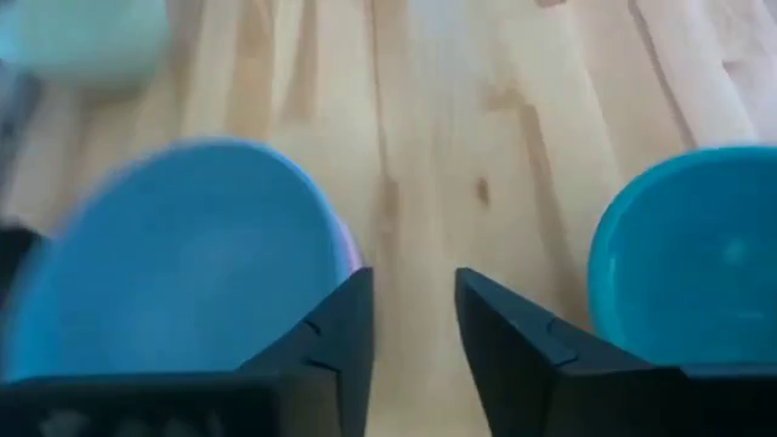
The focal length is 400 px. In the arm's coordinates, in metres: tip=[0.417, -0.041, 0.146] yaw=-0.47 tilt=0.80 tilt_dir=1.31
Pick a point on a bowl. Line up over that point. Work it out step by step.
Bowl: pixel (684, 261)
Where the gripper would land: (455, 345)
Offset right in the picture ≈ 0.132 m
Offset up in the picture ≈ 0.041 m
Picture right, in the arm's axes = (cos(yaw), sin(yaw)) = (cos(-0.47), sin(-0.47)) = (0.892, -0.453)
Picture up, in the arm's axes = (-sin(yaw), cos(yaw)) = (0.453, 0.892)
Move = offset right * picture right + offset up * picture up = 0.132 * (0.892, -0.453) + 0.041 * (0.453, 0.892) = (0.136, -0.023) m
New position = tip + move = (0.417, -0.041) + (0.136, -0.023) = (0.553, -0.064) m
Distance to move = sqrt(0.136^2 + (-0.023)^2) = 0.138 m
Lined up already (within 0.02 m)? 0.138 >= 0.02, so no
